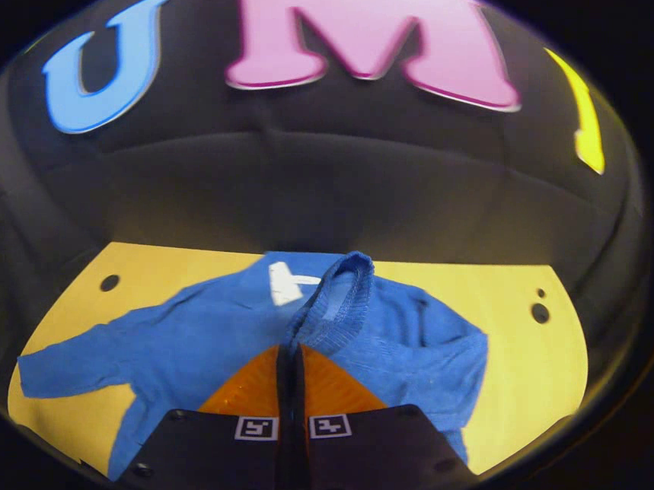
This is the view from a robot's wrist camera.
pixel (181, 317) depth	31cm
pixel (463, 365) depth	24cm
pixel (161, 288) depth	37cm
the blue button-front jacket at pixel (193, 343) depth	27cm
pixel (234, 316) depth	32cm
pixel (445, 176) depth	31cm
